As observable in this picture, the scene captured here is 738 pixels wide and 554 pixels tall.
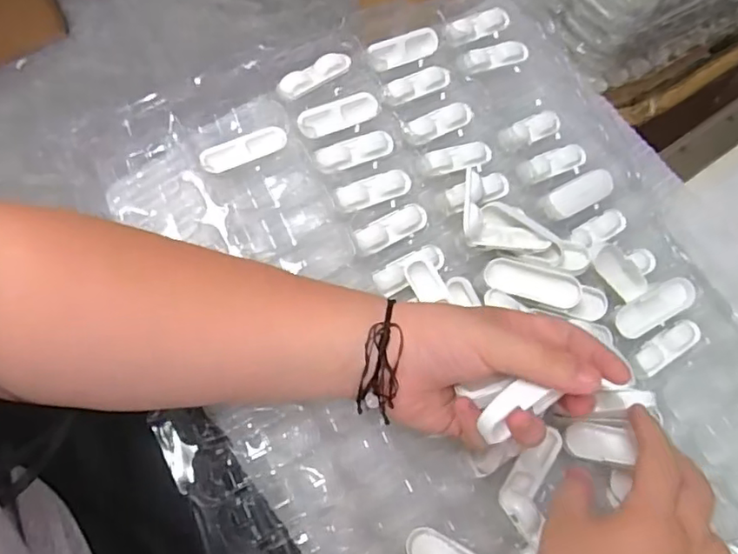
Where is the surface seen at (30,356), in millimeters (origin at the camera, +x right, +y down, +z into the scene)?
(-165, 39, 283)

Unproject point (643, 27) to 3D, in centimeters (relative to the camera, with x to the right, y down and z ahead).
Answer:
(25.8, -23.4, 55.0)

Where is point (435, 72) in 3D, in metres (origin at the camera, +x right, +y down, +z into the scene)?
(0.053, -0.163, 0.466)

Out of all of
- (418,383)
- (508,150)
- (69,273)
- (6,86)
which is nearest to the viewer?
(69,273)

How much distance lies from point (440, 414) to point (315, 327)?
3.70 inches

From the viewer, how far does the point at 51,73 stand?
53.20 inches

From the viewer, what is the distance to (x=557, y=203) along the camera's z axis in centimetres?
44.2

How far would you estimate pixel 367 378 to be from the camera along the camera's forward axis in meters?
0.33

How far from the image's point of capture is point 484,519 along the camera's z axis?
38.9cm

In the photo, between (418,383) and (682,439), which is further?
(682,439)

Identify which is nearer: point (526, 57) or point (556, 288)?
point (556, 288)

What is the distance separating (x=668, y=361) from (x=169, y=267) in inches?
14.01

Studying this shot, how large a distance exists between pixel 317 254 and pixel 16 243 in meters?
0.18

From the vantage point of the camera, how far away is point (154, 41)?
4.723 ft

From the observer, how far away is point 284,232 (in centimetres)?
40.9

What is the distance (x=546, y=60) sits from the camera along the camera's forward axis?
47.0 cm

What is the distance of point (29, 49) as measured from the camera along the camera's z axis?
125.8 cm

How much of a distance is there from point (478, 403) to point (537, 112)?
0.27m

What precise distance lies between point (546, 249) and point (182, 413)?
0.27m

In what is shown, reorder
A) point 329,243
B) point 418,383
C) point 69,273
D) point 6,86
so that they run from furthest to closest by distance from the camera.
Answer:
point 6,86
point 329,243
point 418,383
point 69,273

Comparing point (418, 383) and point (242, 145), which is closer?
point (418, 383)

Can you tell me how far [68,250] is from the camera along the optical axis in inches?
11.70

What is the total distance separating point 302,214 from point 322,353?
132 millimetres
